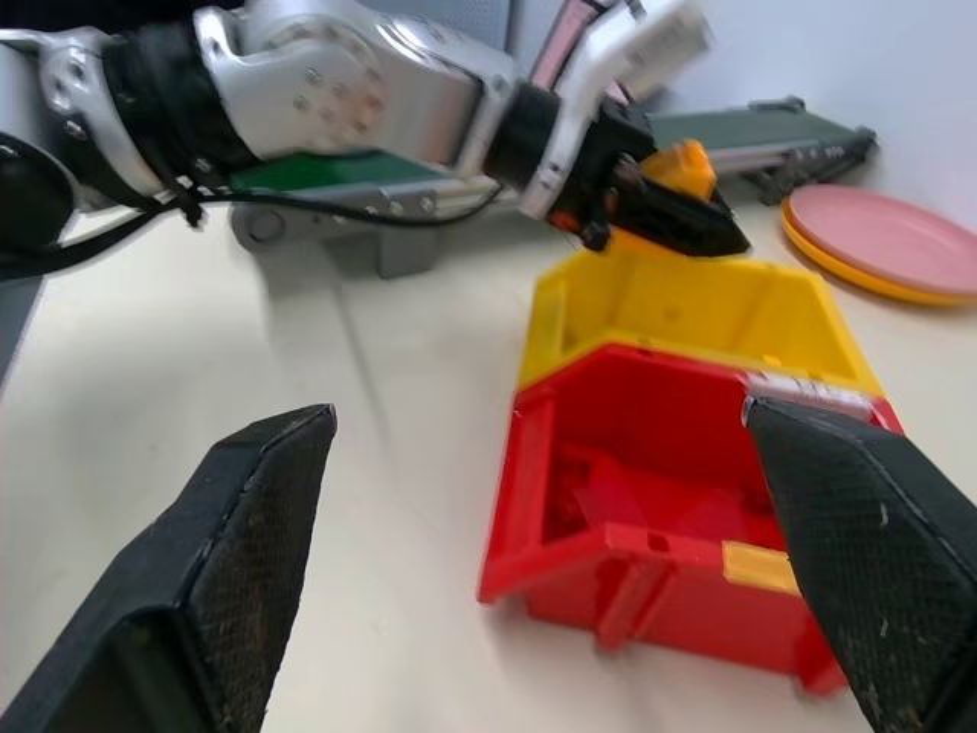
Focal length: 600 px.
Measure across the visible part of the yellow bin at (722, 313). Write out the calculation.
True size: about 17.7 cm
Edges: (531, 310), (840, 315)
Size in pixels = sqrt((840 - 531)^2 + (315 - 310)^2) = 309 px
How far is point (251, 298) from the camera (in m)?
0.407
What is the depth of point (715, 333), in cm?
40.1
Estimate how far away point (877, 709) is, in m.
0.068
